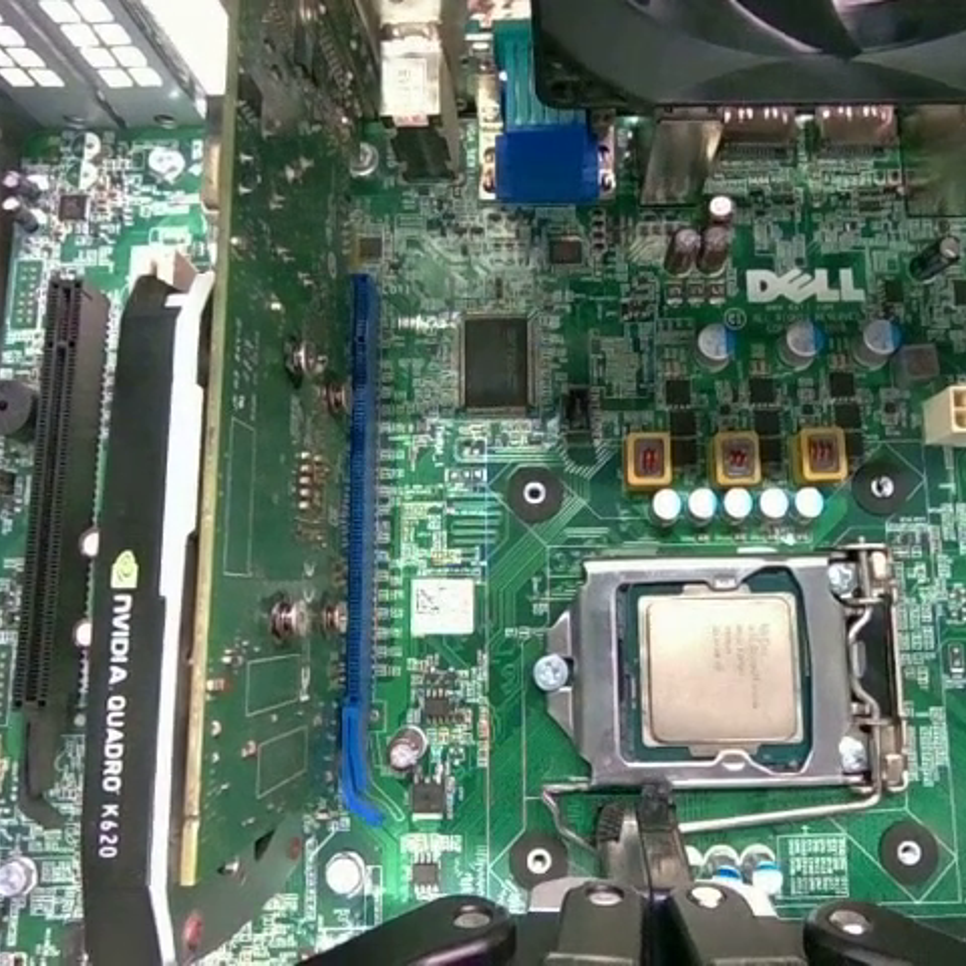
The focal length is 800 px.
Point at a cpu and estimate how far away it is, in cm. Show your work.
Pixel: (721, 669)
Opposite edges: (640, 672), (797, 667)
Span in the image = √((797 - 640)² + (672 - 667)²) = 157 px
Physical span ≈ 3.2 cm
Depth = focal length · physical span / span in the image = 800 · 3.2 / 157 = 16.3 cm
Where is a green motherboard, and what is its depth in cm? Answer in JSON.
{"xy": [520, 242], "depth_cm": 18.0}
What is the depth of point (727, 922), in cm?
10.1
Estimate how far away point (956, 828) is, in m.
0.162
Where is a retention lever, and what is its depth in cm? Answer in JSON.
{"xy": [564, 816], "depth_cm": 16.2}
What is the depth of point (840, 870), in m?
0.160
